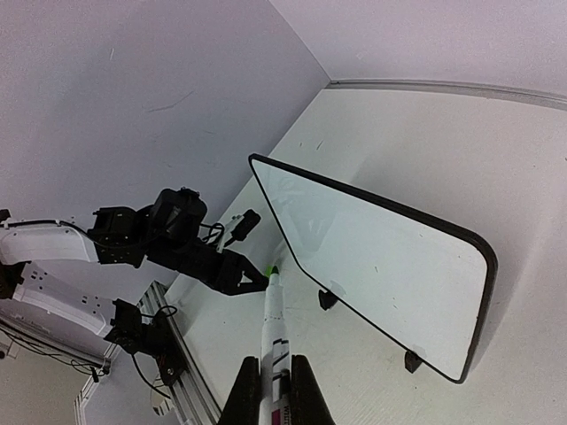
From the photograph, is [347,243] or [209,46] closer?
[347,243]

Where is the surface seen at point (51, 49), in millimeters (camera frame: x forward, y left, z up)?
(454, 473, 345)

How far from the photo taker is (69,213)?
0.585 meters

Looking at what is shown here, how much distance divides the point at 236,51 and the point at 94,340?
2.814 feet

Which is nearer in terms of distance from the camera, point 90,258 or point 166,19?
point 90,258

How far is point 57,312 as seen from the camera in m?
0.425

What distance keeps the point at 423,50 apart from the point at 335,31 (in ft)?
0.740

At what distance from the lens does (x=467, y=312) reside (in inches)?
7.05

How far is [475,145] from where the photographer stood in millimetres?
402

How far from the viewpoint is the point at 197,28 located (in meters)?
0.605

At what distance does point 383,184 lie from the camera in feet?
1.601

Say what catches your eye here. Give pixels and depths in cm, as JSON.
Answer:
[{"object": "marker", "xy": [273, 320], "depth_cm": 10.8}]

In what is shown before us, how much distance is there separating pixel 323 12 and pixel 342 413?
0.742 m

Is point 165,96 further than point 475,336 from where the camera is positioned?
Yes

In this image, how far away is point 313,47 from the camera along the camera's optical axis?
2.435ft

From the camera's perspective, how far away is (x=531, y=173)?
12.49 inches

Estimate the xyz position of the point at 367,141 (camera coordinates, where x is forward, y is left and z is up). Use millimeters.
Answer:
(573, -178, 142)

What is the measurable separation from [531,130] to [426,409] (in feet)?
1.370
